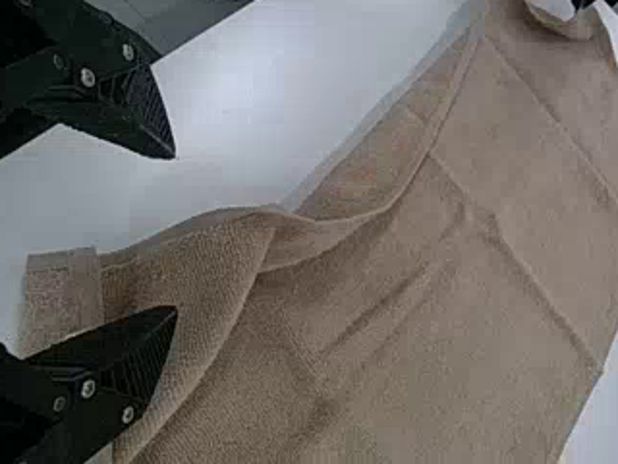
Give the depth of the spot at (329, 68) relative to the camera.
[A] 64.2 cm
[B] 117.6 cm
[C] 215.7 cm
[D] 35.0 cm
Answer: D
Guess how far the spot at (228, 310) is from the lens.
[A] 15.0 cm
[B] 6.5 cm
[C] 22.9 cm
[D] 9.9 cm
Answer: C
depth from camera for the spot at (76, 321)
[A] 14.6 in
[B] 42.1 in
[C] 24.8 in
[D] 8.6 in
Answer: D
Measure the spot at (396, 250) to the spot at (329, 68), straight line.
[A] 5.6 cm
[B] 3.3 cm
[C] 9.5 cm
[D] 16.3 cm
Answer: D
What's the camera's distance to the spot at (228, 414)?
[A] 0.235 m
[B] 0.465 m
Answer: A
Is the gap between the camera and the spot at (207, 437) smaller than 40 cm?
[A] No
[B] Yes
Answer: B
